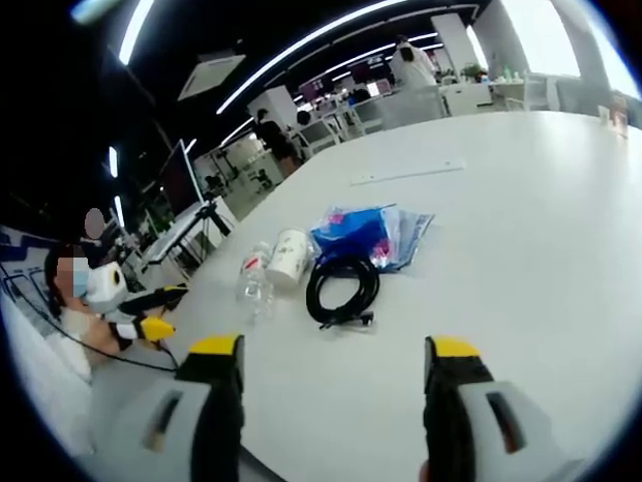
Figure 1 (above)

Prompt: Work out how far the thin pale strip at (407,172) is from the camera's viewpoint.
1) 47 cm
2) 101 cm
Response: 1

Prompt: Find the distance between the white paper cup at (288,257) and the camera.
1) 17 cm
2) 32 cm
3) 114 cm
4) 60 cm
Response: 2

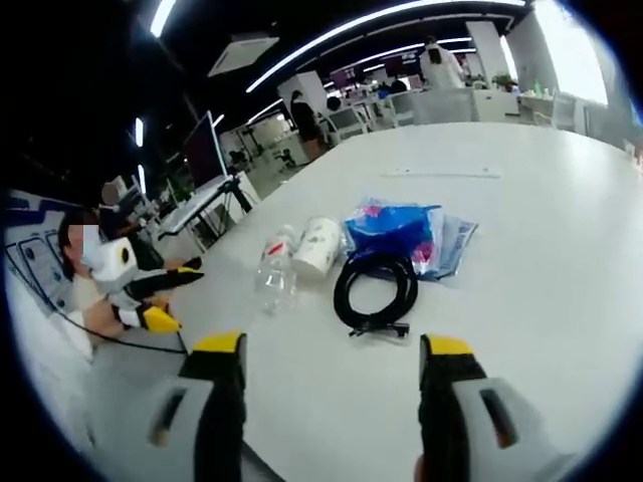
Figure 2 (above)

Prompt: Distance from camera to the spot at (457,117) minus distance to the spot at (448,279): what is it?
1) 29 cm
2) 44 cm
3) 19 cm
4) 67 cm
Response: 4

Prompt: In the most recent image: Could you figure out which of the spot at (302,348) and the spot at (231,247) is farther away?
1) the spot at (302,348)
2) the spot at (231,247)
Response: 2

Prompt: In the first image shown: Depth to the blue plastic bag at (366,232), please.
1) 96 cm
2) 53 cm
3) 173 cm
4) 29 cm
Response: 4

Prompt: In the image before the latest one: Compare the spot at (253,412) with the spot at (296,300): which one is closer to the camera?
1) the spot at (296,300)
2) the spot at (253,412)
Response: 2

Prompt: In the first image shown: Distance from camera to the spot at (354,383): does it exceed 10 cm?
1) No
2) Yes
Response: 2

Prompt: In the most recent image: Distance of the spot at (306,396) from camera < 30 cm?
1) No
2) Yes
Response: 2

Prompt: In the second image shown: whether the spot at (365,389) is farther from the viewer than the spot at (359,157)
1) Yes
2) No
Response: 2

